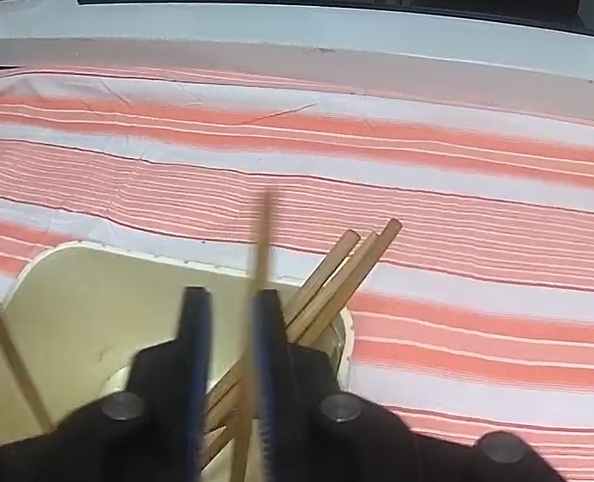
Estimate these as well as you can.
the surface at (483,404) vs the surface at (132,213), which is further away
surface at (132,213)
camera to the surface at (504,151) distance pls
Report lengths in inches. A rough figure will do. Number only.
18
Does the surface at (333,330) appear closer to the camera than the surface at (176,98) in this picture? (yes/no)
Yes.
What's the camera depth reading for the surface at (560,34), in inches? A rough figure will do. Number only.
20
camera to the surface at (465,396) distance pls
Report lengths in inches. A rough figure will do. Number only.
12
